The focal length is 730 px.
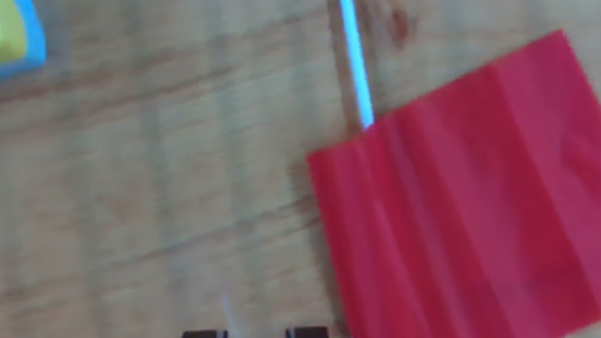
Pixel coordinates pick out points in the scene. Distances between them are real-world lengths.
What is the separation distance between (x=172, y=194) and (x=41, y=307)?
0.086 meters

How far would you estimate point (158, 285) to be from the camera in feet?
1.196

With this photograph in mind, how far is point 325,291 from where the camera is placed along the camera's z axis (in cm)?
36.9

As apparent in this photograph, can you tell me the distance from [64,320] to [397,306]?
0.540 ft

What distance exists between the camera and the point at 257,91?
364mm

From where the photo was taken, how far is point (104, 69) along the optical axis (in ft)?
1.178

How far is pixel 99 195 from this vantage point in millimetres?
361

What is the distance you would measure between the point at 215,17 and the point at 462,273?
17.5 cm

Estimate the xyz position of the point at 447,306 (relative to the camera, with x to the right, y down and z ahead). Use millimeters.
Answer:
(71, 67, 364)

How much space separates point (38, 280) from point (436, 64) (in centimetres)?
22.5

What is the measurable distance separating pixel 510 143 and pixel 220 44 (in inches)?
5.93

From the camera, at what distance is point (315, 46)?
1.197ft

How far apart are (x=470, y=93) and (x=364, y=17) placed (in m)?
0.064

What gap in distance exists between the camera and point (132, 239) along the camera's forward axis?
1.191 feet

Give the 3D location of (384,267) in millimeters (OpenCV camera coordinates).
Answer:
(40, 48, 360)

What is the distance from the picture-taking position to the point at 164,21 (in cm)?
36.0

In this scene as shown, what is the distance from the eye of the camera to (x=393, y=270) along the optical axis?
0.360 metres

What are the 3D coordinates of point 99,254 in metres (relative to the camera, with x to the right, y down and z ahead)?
(-0.100, 0.043, 0.362)
